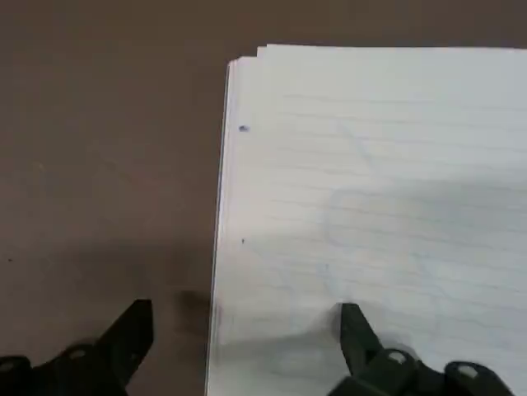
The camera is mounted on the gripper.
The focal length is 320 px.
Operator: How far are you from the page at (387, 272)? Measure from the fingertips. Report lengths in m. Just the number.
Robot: 0.067
